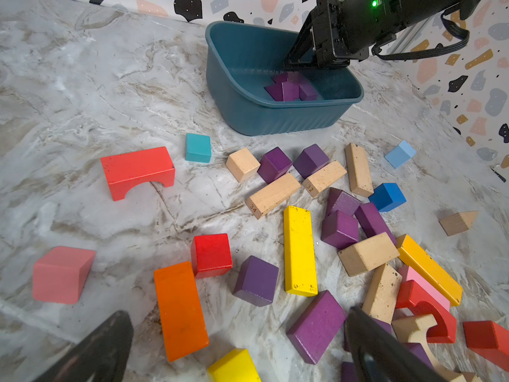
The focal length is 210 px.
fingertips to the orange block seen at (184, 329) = 7.7 centimeters
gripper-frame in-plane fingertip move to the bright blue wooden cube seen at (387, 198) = 20.3 centimeters right and 4.8 centimeters down
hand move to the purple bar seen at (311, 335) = 6.3 centimeters right, 10.1 centimeters down and 5.5 centimeters forward
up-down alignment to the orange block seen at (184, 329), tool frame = 5.8 centimeters down
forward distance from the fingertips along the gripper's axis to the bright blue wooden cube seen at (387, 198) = 19.8 centimeters
